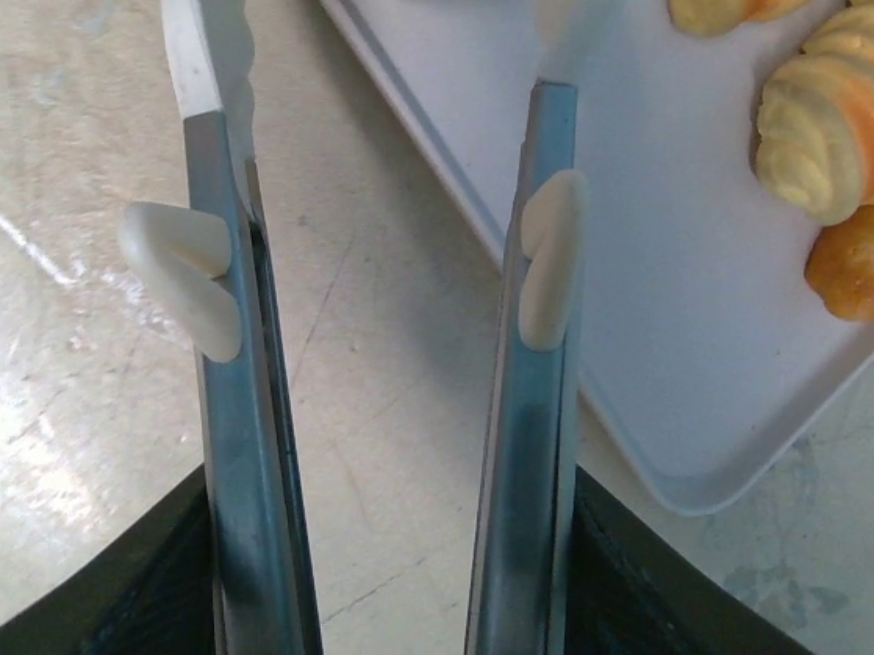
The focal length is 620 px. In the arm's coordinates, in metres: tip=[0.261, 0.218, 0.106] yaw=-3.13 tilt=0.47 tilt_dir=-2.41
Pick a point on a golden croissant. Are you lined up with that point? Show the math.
Golden croissant: pixel (816, 158)
Spot straight below the gripper: (386, 485)
Error right in the image ≈ 0.183 m
Error up in the image ≈ 0.050 m
Image right, in the arm's axes = (cos(yaw), sin(yaw)) = (cos(-3.13), sin(-3.13)) = (-1.000, -0.012)
Image up, in the arm's axes = (-sin(yaw), cos(yaw)) = (0.012, -1.000)
Move = error right · image right + error up · image up = 0.183 · (-1.000, -0.012) + 0.050 · (0.012, -1.000) = (-0.182, -0.052) m
New position = tip + move = (0.261, 0.218) + (-0.182, -0.052) = (0.079, 0.166) m
Length of the move = √((-0.182)² + (-0.052)²) = 0.189 m
Lined up (within 0.02 m)? 0.189 ≥ 0.02, so no
